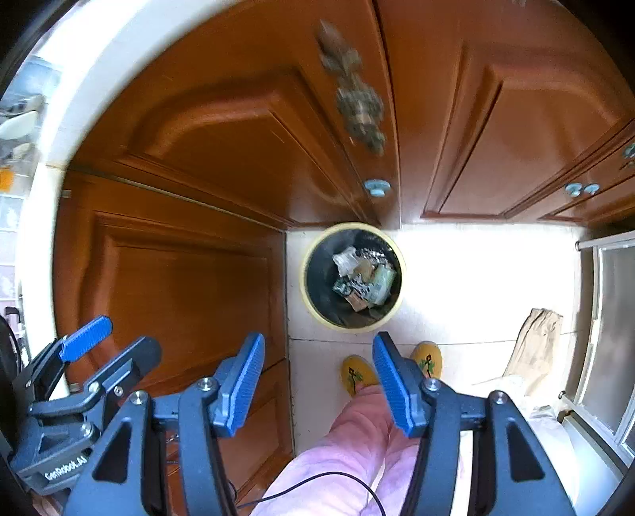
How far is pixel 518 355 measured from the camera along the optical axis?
57.1cm

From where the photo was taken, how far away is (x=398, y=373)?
0.087m

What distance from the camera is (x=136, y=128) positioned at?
15.1cm

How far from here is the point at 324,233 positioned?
535 millimetres

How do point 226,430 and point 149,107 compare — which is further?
point 149,107

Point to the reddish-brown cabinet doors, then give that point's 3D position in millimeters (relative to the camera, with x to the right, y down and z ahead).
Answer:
(190,278), at (-243, 11, 418)

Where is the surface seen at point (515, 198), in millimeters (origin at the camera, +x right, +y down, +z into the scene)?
(400, -150, 355)

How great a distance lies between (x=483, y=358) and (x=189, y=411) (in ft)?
2.745

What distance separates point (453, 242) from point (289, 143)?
0.615 meters

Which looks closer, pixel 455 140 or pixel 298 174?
pixel 455 140

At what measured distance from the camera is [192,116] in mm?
158

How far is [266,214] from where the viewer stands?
0.557 meters

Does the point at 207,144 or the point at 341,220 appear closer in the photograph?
the point at 207,144

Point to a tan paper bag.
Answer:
(539, 349)

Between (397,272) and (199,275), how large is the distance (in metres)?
0.469

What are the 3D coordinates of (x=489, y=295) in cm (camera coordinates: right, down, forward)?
(53.0, 7.4, 61.7)

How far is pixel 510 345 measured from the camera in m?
0.586

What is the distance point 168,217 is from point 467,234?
0.768m

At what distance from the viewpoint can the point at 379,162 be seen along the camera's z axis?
0.846 ft

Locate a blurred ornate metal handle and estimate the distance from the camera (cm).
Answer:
(359, 99), 14.3 cm
